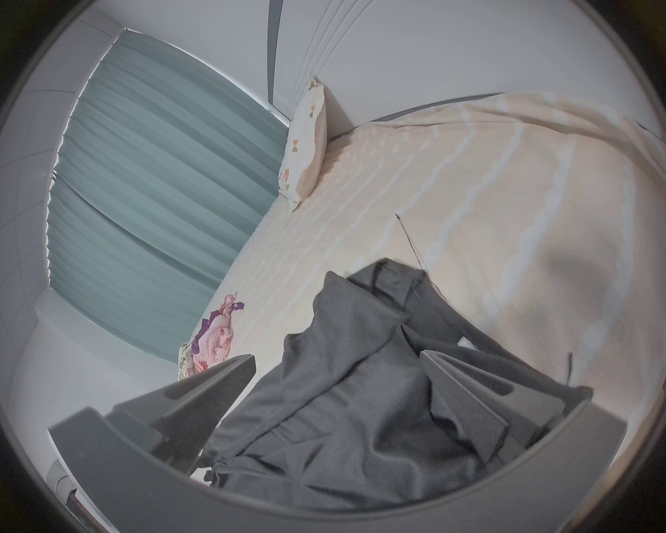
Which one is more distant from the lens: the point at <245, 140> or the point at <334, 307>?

point at <245, 140>

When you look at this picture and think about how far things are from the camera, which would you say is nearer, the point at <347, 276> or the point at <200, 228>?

point at <347, 276>

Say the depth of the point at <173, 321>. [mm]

1592

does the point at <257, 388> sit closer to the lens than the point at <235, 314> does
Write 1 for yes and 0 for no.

1

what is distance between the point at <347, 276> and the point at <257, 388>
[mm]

227

